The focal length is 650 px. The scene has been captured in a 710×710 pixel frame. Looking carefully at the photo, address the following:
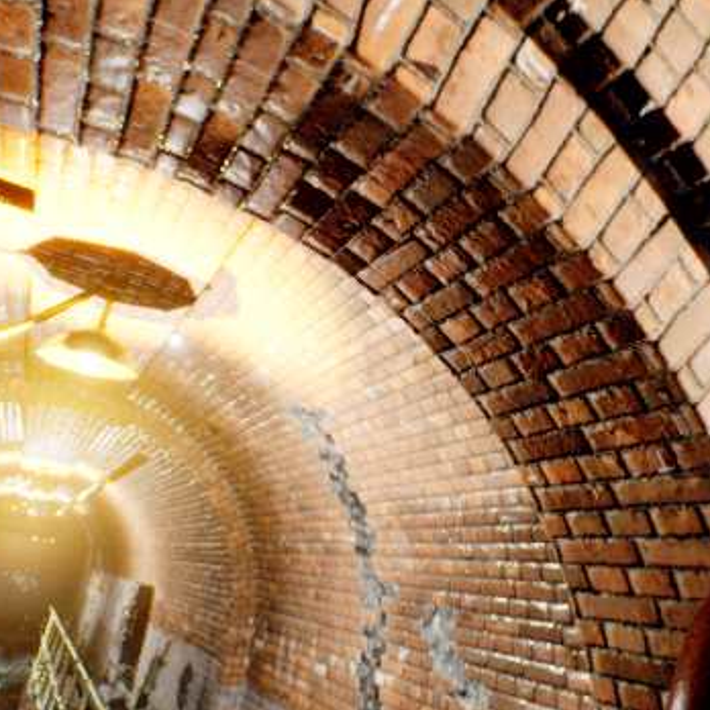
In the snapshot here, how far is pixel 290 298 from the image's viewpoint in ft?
12.0

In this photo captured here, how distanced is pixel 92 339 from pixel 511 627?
2557 millimetres

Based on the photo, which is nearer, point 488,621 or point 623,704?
point 623,704

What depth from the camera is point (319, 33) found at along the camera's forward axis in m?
1.13

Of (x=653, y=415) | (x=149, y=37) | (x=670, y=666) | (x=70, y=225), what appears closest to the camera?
(x=149, y=37)

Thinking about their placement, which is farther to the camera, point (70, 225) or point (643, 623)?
point (70, 225)

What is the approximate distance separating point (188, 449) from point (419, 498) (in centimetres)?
391

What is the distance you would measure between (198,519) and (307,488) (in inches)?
164

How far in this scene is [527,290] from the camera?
1452 millimetres

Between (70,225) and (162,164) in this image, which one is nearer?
(162,164)

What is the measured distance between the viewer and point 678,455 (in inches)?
54.6

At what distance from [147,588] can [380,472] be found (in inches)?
384

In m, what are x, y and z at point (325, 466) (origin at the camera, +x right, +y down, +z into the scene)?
(-0.18, 0.83, 4.94)

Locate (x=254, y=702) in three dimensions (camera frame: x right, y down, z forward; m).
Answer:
(-0.90, 3.33, 6.51)

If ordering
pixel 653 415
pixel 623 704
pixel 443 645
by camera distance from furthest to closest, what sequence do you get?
pixel 443 645 > pixel 623 704 > pixel 653 415

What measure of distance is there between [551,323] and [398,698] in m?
3.51

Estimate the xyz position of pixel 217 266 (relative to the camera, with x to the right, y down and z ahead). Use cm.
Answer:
(-65, -44, 342)

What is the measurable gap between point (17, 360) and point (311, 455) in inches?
117

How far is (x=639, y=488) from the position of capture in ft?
5.01

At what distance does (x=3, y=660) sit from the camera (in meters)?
21.8

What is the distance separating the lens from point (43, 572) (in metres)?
27.6

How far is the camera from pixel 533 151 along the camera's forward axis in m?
1.25

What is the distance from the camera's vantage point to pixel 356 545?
487cm
